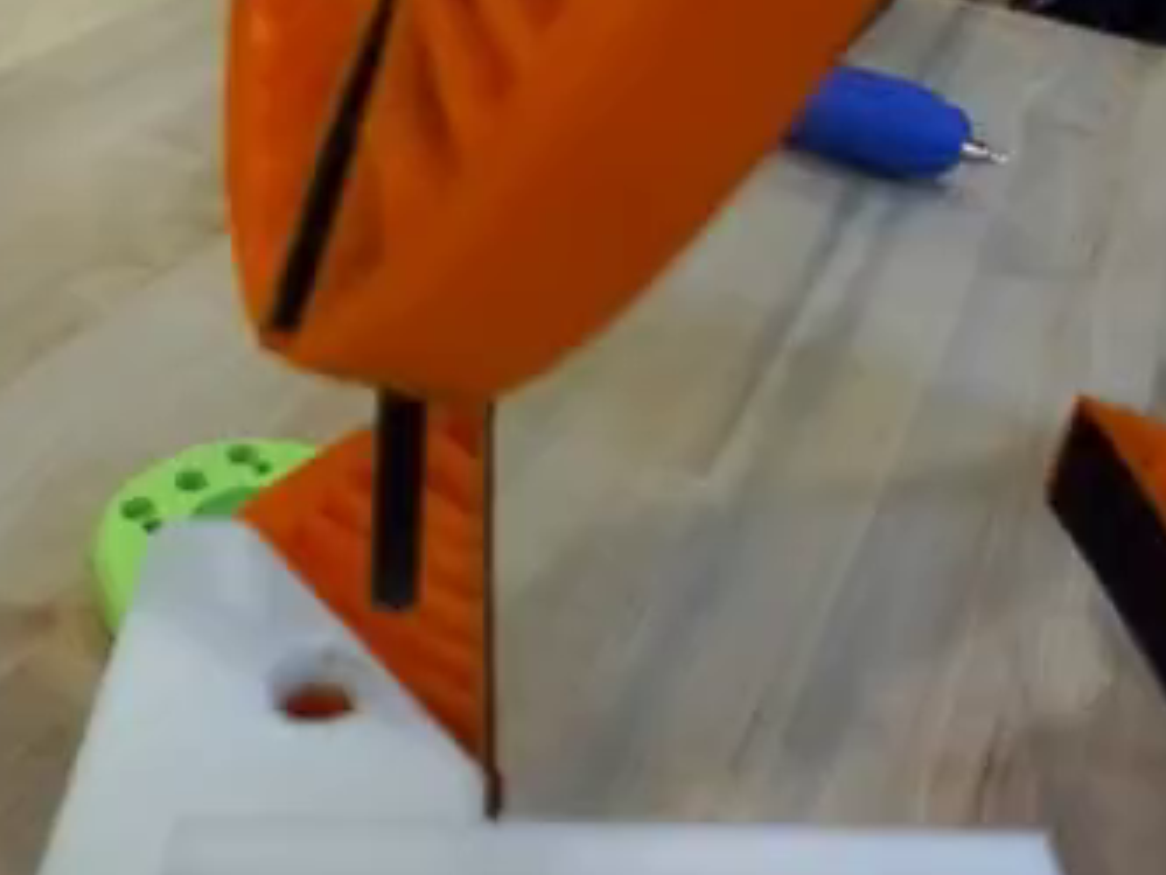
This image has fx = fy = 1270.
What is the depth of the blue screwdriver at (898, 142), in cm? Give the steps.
True size ≈ 4.5 cm
Opposite edges: (889, 175), (916, 84)
Size in the image = √((916 − 889)² + (175 − 84)²) = 95 px
Depth = focal length × true size ÷ size in the image = 1270 × 4.5 ÷ 95 = 60.2 cm
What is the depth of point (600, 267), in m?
0.098
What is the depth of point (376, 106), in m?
0.105
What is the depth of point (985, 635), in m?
0.400
